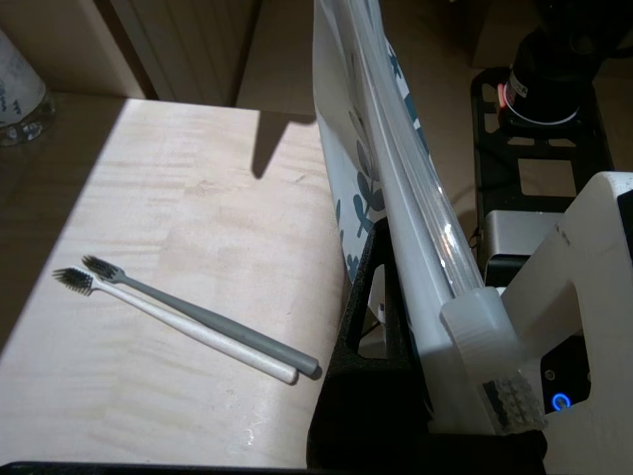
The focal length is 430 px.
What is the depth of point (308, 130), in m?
0.377
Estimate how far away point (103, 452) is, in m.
0.252
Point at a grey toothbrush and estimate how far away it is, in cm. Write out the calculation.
Pixel: (111, 272)
Endpoints: (82, 259), (317, 370)
Apparent size = sqrt((317 - 82)^2 + (370 - 259)^2) = 260 px
Actual size ≈ 18.1 cm
Distance from the camera = focal length * actual size / apparent size = 430 * 18.1 / 260 = 29.9 cm
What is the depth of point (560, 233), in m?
0.250
